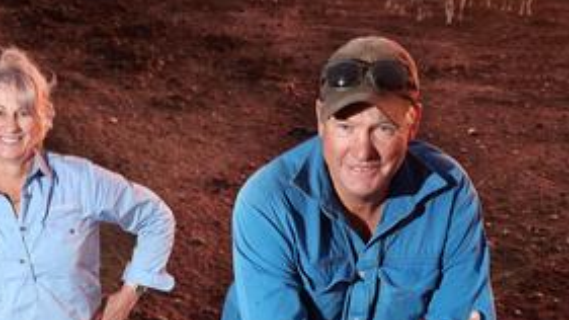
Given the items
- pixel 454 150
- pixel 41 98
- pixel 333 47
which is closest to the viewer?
pixel 41 98

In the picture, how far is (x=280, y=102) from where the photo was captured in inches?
444

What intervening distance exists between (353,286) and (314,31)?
15382 mm

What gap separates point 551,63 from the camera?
550 inches

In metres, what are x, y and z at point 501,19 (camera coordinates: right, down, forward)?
(5.75, -3.73, 19.25)

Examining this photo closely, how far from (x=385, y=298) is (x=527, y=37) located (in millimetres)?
15976

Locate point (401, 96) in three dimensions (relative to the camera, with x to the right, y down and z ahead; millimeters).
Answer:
(309, -167, 1924)

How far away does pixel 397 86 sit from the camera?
190 centimetres

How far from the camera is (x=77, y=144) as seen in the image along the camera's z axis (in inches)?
353

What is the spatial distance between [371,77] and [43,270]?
1.47 metres

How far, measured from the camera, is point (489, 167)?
8.80 metres

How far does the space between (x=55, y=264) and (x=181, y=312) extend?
3.03 metres

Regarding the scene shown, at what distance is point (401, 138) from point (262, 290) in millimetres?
532

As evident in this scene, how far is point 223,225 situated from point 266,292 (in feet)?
17.4

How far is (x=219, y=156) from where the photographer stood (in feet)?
29.4

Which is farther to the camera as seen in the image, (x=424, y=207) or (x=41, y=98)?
(x=41, y=98)

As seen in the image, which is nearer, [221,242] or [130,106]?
[221,242]

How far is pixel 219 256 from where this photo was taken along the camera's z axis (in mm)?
6554

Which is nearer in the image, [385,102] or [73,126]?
[385,102]

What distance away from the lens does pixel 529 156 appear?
9.10 meters

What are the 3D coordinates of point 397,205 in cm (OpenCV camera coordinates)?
(30, 12, 197)

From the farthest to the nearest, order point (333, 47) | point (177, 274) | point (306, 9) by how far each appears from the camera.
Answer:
point (306, 9) > point (333, 47) > point (177, 274)

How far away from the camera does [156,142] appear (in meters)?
9.33
